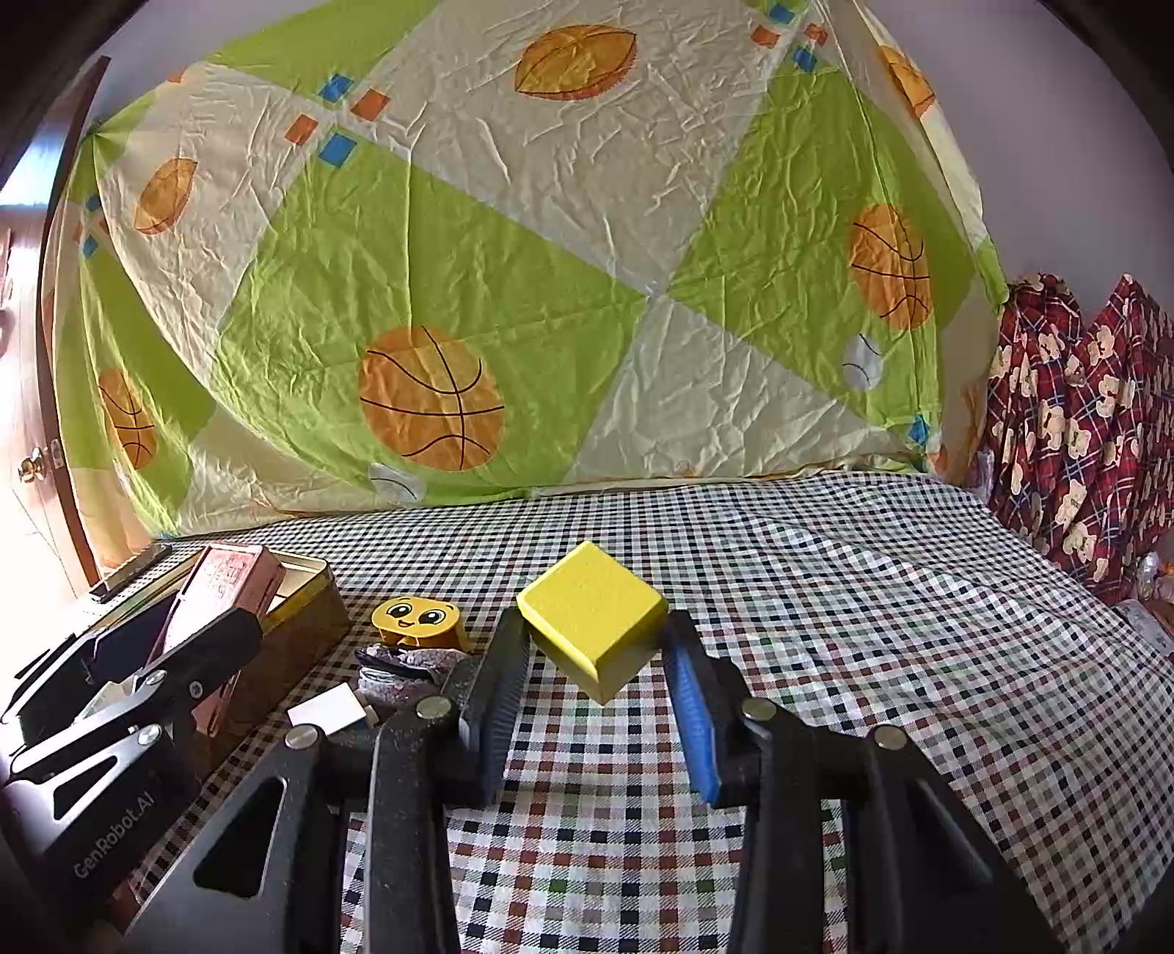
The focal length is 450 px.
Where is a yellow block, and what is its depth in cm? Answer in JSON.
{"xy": [591, 617], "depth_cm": 10.2}
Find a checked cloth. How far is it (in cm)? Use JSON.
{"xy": [881, 624], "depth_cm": 24.3}
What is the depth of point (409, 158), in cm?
33.0
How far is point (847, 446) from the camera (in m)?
0.468
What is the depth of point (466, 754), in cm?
6.7
